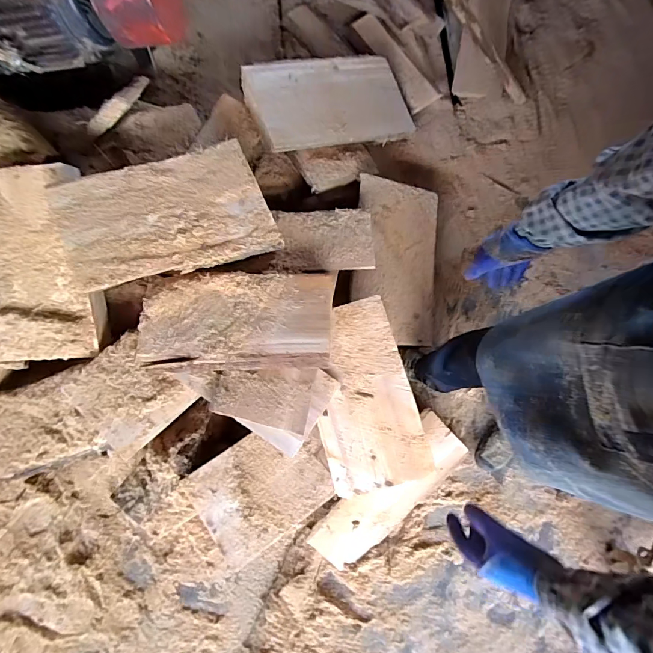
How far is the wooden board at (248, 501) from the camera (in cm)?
106.8
